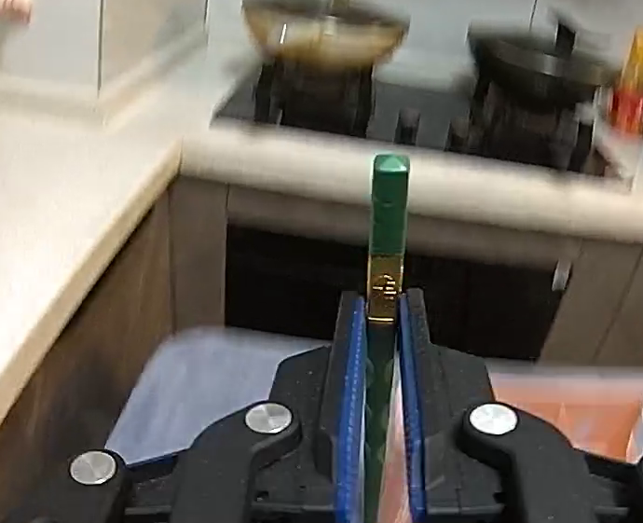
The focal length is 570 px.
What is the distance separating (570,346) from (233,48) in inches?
40.95

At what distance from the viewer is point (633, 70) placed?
122.4 cm

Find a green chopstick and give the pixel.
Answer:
(386, 243)

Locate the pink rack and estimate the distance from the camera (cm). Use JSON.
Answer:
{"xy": [577, 416], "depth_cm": 39.5}

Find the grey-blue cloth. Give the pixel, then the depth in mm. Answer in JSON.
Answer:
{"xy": [195, 392], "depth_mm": 548}

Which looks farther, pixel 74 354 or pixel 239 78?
pixel 239 78

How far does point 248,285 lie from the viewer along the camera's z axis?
39.77 inches

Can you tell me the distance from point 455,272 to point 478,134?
0.293 meters

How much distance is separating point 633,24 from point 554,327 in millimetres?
822

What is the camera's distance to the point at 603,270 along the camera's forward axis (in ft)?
3.029

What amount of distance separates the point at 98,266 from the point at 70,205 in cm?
10.2

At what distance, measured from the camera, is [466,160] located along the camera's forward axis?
93.9cm

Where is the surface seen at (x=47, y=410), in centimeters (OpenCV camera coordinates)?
(-29.6, 17.1, 55.9)

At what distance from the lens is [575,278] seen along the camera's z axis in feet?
3.075

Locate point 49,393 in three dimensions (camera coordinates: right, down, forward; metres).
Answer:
(-0.294, 0.153, 0.564)

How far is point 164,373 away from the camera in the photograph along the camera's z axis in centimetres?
56.3

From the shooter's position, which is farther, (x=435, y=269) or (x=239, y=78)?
(x=239, y=78)

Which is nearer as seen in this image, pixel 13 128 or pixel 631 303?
pixel 13 128

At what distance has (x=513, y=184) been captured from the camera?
2.898 ft

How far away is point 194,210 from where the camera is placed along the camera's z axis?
92.5 centimetres
